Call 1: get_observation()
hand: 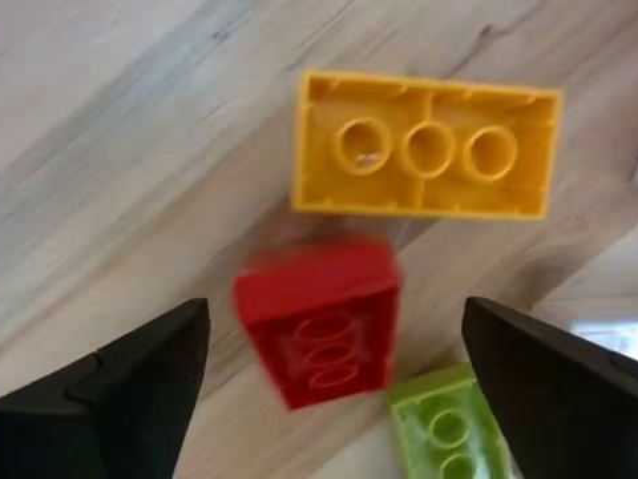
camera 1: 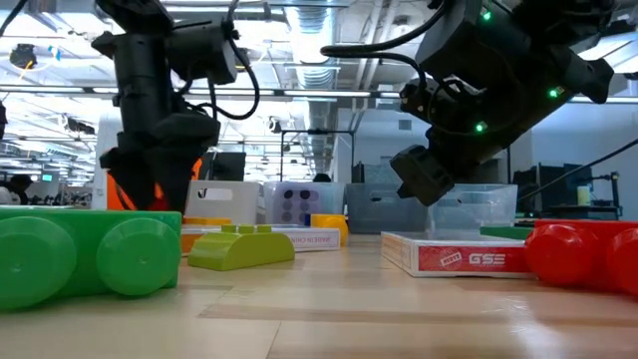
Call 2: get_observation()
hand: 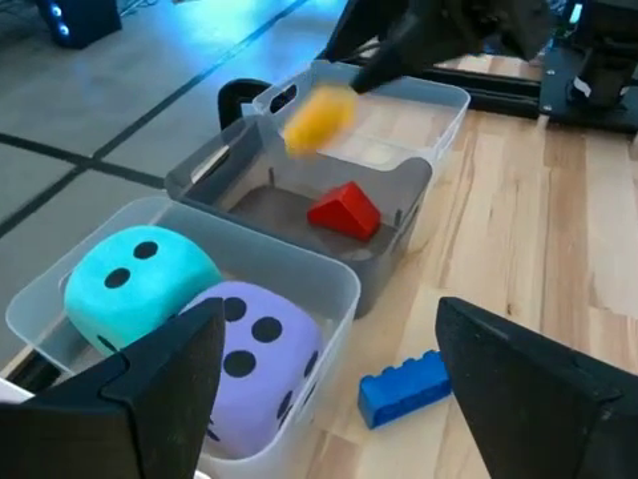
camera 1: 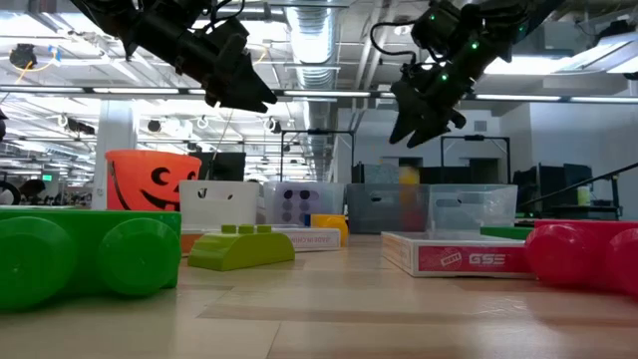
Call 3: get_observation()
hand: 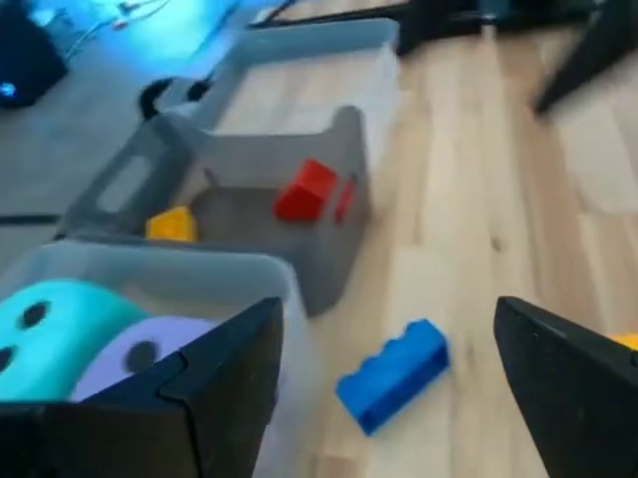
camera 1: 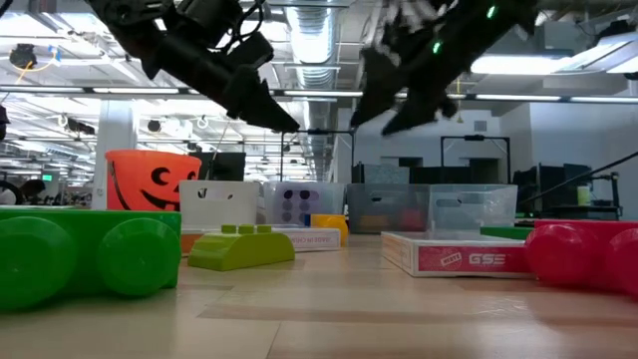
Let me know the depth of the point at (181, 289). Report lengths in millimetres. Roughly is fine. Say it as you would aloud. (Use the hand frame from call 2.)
Two hundred seventy-two millimetres
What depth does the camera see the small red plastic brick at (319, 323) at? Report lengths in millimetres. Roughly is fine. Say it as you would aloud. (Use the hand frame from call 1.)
Ninety-five millimetres
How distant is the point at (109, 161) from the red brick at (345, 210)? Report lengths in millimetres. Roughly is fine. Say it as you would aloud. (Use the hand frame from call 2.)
One thousand nine hundred forty-six millimetres
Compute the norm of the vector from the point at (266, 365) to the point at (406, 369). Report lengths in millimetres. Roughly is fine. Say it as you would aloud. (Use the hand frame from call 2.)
One hundred three millimetres
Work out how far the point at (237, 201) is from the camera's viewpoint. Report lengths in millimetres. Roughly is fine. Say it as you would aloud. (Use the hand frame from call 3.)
Four hundred one millimetres
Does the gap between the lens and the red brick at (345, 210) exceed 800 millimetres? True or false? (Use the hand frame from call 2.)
False
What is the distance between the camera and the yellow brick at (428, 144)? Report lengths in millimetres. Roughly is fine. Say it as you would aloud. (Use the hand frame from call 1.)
One hundred four millimetres
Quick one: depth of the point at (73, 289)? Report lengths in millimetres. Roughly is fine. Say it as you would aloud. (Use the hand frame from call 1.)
One hundred twenty millimetres
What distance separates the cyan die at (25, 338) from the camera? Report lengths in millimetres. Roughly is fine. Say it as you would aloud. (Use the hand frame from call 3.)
Two hundred thirty-four millimetres
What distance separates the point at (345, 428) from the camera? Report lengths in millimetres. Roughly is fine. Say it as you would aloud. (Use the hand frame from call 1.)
One hundred forty millimetres
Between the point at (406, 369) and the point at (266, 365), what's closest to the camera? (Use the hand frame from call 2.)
The point at (266, 365)
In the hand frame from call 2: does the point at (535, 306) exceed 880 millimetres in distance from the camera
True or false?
False
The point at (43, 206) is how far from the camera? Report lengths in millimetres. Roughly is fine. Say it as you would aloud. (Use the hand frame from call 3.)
Two thousand one hundred sixty-seven millimetres
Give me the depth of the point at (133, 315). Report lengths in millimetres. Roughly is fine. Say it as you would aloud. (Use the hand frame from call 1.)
One hundred twenty-four millimetres
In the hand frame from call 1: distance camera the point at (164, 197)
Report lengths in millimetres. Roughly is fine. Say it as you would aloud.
One hundred nineteen millimetres
